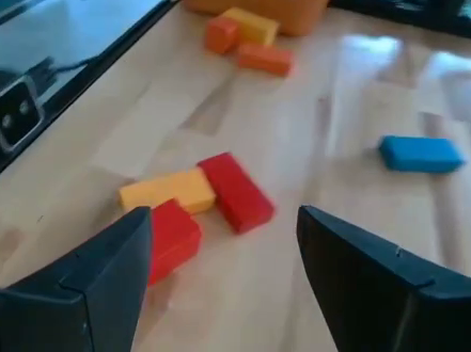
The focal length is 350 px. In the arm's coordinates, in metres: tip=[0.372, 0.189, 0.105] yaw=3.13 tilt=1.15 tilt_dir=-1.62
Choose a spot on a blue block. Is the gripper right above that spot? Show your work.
Blue block: pixel (428, 155)
Where the gripper would land: (201, 342)
Offset right in the picture ≈ 0.189 m
Offset up in the picture ≈ 0.144 m
Picture right, in the arm's axes = (cos(yaw), sin(yaw)) = (cos(3.13), sin(3.13)) = (-1.000, 0.012)
Picture up, in the arm's axes = (-sin(yaw), cos(yaw)) = (-0.012, -1.000)
Move = offset right × picture right + offset up × picture up = 0.189 × (-1.000, 0.012) + 0.144 × (-0.012, -1.000) = (-0.191, -0.142) m
Goal = tip + move = (0.372, 0.189) + (-0.191, -0.142) = (0.181, 0.047) m
Distance to move = √((-0.191)² + (-0.142)²) = 0.238 m
Lined up (within 0.02 m)? 0.238 ≥ 0.02, so no
